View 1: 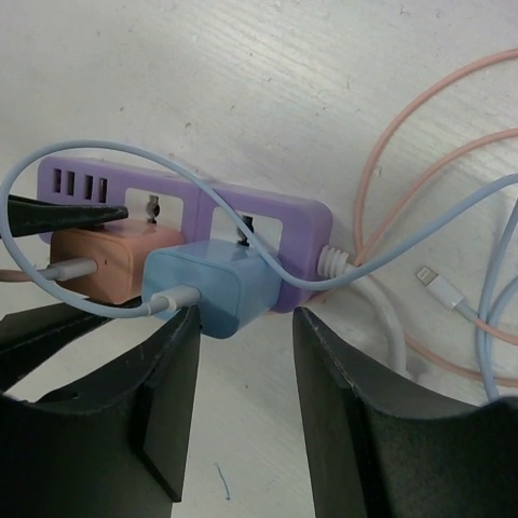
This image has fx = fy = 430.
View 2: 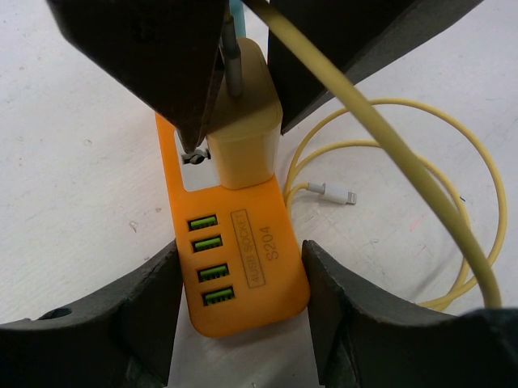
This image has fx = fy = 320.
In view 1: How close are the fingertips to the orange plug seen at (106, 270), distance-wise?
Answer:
6.1 centimetres
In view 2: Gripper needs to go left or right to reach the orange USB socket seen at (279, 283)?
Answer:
right
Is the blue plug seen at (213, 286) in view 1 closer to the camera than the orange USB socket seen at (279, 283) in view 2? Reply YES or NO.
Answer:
NO
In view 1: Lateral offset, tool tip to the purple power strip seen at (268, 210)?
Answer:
right 0.9 centimetres
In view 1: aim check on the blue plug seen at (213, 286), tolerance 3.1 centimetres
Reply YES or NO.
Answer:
YES
